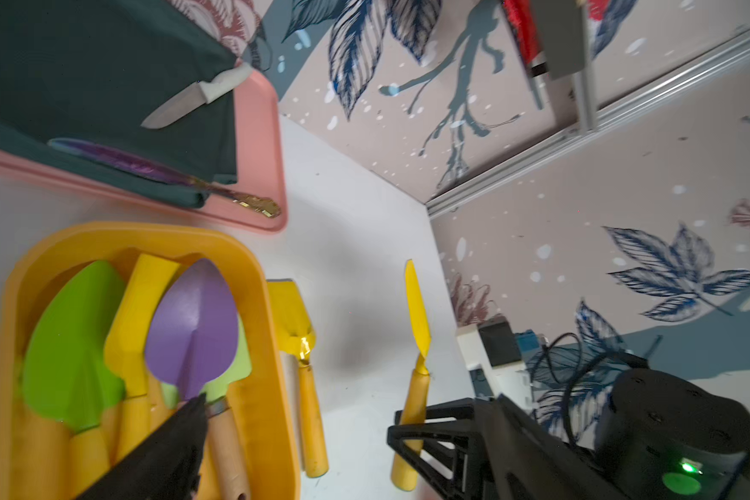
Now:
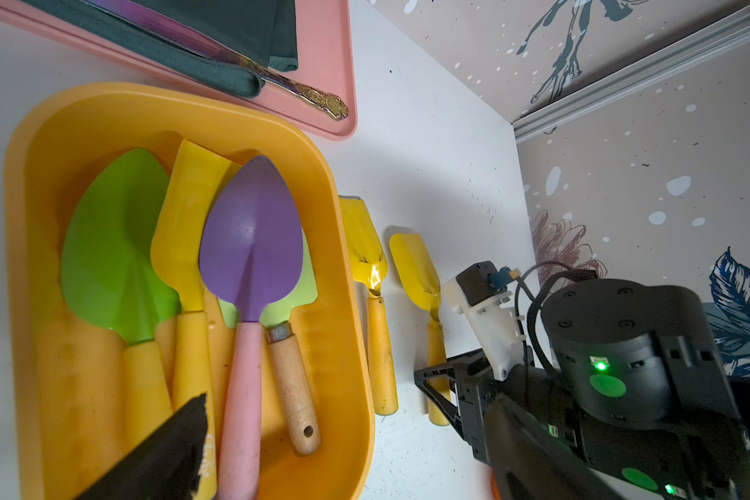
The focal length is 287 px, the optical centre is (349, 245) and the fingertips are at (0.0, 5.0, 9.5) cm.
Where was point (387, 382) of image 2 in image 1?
[317, 444]
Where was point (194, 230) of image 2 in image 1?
[143, 324]
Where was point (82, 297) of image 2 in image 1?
[38, 393]
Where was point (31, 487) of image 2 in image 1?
out of view
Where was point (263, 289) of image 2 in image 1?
[202, 370]
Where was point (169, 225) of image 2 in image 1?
[122, 323]
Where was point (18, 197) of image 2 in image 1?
[10, 317]
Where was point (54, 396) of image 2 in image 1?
[1, 489]
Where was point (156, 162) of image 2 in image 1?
[114, 270]
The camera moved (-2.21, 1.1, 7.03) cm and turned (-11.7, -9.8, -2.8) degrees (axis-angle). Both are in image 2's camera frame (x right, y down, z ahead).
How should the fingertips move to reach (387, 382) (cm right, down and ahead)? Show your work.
In image 1: (317, 444)
Lens distortion: small
With the camera's turn undone = (317, 444) rotated by (11.7, 9.8, 2.8) degrees = (360, 366)
Disparity in x = 360 - 387 = -27 px
Pixels from centre = 360 - 349 = 11 px
Depth = (focal length * move right - pixels from centre * move ahead) / disparity = (287 * (-2.21) - 11 * 7.03) / (-27) = (-634.27 - 77.33) / (-27) = -711.6 / (-27) = 26.4 cm
Right of the camera ~ 3.4 cm
Down from the camera ~ 11.8 cm
From the fingertips = (right, down, depth) - fingertips = (3.4, 11.8, 26.4) - (0.0, 5.0, 9.5) = (3.4, 6.8, 16.9) cm
Would the fingertips close on that exact spot? no
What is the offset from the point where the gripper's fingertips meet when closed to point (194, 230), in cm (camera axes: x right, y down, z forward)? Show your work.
In image 1: (143, 324)
Lens distortion: small, but non-square pixels can throw off triangulation
Depth by eye ~ 18.4 cm
Right of the camera = (x - centre x) * depth / focal length = (194 - 349) * 18.4 / 287 = -9.9 cm
Down from the camera = (y - centre y) * depth / focal length = (230 - 245) * 18.4 / 287 = -1.0 cm
From the fingertips = (right, down, depth) - fingertips = (-9.9, -1.0, 18.4) - (0.0, 5.0, 9.5) = (-9.9, -6.0, 8.9) cm
Would the fingertips close on that exact spot? no
